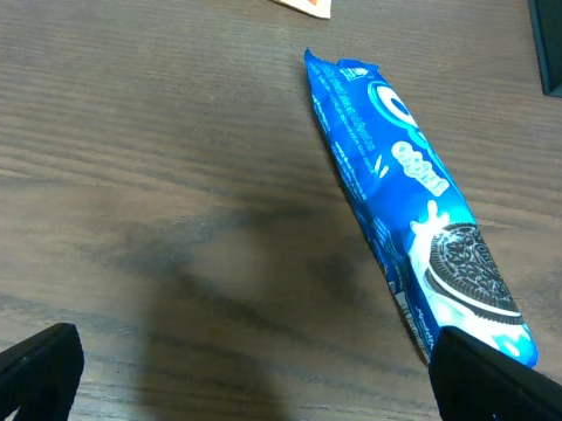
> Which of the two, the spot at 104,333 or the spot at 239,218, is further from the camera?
the spot at 239,218
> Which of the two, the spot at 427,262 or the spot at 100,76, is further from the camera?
the spot at 100,76
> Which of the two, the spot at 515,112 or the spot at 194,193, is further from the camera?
the spot at 515,112
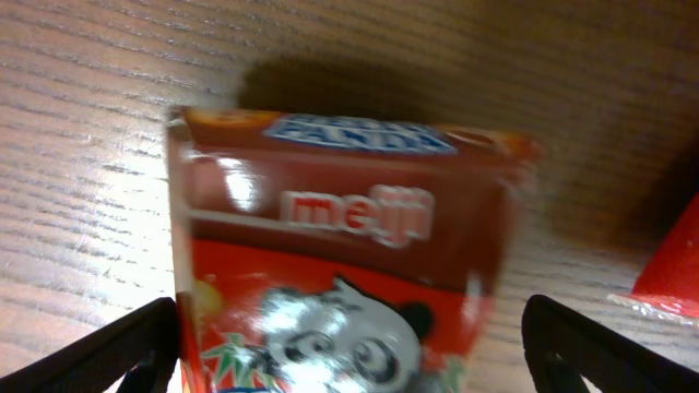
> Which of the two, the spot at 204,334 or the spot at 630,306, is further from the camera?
the spot at 630,306
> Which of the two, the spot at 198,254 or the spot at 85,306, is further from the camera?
the spot at 85,306
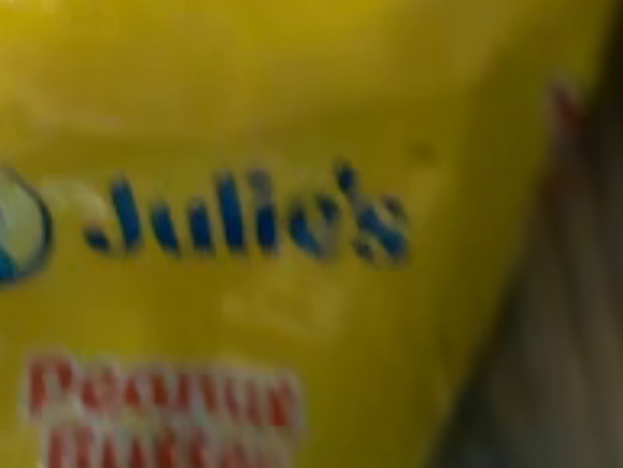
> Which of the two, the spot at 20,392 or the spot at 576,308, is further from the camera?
the spot at 576,308
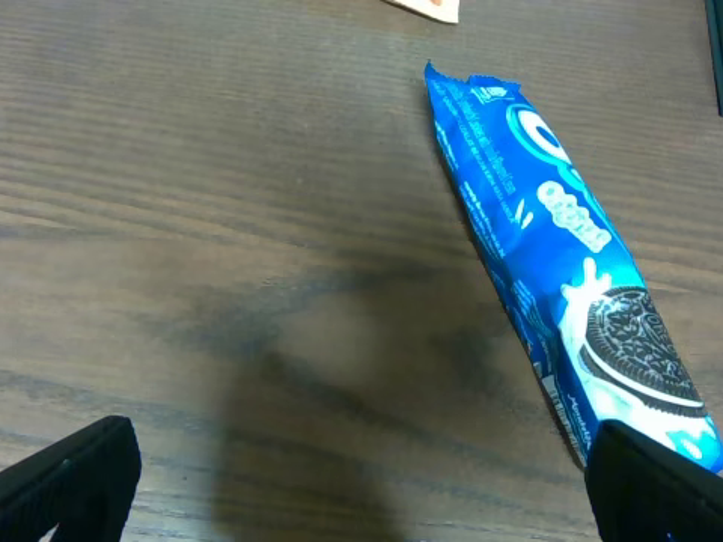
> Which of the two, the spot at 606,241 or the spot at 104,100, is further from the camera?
the spot at 104,100
